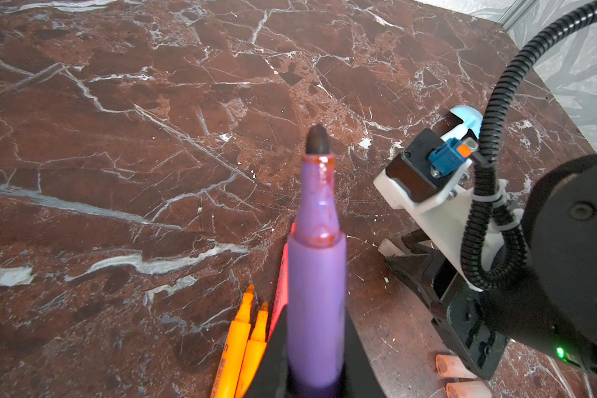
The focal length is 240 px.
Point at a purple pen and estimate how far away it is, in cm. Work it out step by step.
Location: (315, 314)
Endpoints: (288, 260), (346, 260)
Span in the image = 346 - 288 = 58 px
Physical span ≈ 1.4 cm
Depth = focal length × physical span / span in the image = 240 × 1.4 / 58 = 5.8 cm
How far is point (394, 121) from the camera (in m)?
0.356
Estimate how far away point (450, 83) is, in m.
0.450
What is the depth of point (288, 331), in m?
0.062
